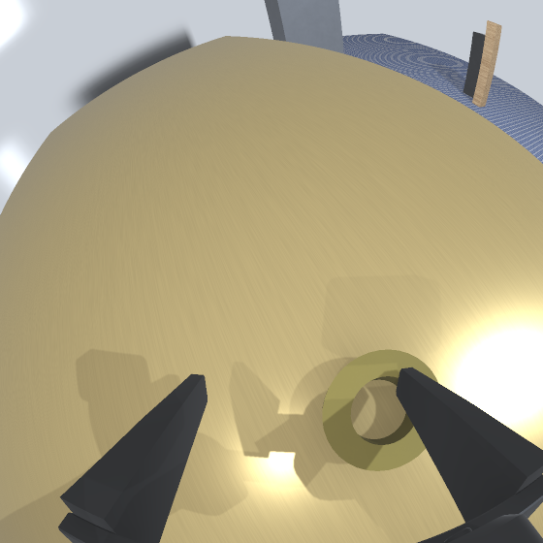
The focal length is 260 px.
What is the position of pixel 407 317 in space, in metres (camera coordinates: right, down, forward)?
(0.077, 0.026, 0.129)

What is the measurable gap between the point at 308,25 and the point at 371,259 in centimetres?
148.6

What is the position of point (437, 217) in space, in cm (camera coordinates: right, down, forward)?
(12.1, -3.9, 15.5)

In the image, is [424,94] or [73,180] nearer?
[424,94]

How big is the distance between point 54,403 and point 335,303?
238 mm

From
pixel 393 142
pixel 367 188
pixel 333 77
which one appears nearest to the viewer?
pixel 367 188

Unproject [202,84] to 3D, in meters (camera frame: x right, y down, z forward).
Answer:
(-0.136, -0.366, 0.395)

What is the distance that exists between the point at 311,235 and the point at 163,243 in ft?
0.382

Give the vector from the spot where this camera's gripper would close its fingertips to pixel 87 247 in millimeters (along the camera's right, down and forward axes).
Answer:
(-205, -74, 119)

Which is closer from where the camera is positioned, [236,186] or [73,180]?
[236,186]

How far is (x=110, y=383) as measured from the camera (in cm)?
14.2

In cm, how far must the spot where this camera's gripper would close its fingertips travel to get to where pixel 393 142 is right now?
22.7

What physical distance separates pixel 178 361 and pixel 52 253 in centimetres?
24.3

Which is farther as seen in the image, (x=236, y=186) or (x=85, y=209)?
(x=85, y=209)

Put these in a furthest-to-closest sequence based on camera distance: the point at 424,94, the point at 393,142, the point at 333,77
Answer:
1. the point at 333,77
2. the point at 424,94
3. the point at 393,142

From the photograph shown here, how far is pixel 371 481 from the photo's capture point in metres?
0.090

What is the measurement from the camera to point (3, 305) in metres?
0.219

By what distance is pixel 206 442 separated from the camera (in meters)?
0.116

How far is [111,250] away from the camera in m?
0.204

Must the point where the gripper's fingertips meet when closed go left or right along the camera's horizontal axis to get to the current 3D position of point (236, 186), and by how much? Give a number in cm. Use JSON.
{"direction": "left", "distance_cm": 4.4}

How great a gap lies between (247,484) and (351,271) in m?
0.137

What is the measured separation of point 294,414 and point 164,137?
1.155ft

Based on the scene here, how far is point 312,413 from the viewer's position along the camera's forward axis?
0.115 m

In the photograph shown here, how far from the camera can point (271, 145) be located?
0.751 ft

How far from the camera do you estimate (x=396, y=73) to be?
0.978ft

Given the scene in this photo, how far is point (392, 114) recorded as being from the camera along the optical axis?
0.229m
